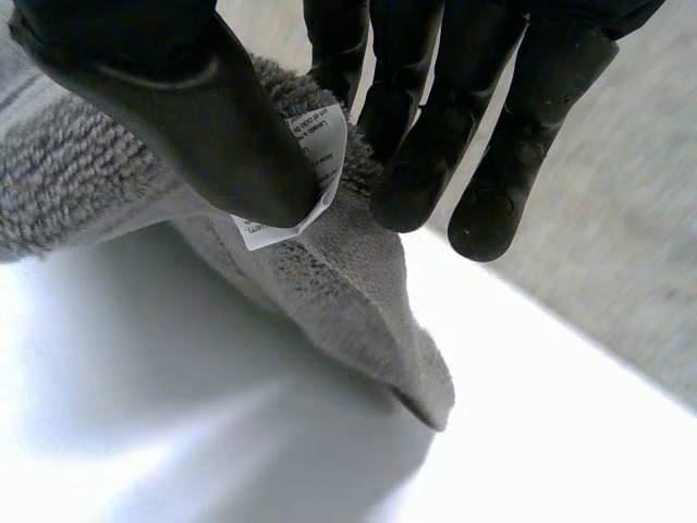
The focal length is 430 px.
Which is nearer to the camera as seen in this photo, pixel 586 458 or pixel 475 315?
pixel 586 458

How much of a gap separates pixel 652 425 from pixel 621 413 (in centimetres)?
4.3

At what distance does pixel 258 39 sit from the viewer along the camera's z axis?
77.4 cm

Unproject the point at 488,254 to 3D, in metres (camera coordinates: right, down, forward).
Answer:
(0.036, -0.001, 0.107)

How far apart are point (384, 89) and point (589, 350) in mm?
510

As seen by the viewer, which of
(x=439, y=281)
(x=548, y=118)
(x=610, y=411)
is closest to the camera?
(x=548, y=118)

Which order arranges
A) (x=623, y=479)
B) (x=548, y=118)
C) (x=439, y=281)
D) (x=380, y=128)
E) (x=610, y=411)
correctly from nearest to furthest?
(x=548, y=118)
(x=380, y=128)
(x=623, y=479)
(x=610, y=411)
(x=439, y=281)

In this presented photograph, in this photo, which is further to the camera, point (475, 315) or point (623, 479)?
point (475, 315)

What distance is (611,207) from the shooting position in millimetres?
538

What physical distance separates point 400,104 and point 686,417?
1.852ft

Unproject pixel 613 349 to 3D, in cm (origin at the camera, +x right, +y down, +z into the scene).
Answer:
(35.7, 12.1, 56.4)

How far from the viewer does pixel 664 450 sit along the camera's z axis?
0.40 m

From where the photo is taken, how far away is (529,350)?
0.45 metres

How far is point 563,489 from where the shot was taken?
0.29m

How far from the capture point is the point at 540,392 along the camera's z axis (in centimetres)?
38.5

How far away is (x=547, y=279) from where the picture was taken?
59.2 centimetres

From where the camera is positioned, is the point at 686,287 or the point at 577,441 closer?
the point at 577,441

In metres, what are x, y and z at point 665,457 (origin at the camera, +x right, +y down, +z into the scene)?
(0.294, 0.183, 0.390)

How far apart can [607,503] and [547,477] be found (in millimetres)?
47

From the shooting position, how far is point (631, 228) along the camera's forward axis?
0.53 m

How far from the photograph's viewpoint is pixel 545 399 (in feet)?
1.24

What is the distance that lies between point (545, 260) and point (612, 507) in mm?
350

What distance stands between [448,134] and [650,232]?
53.4 centimetres
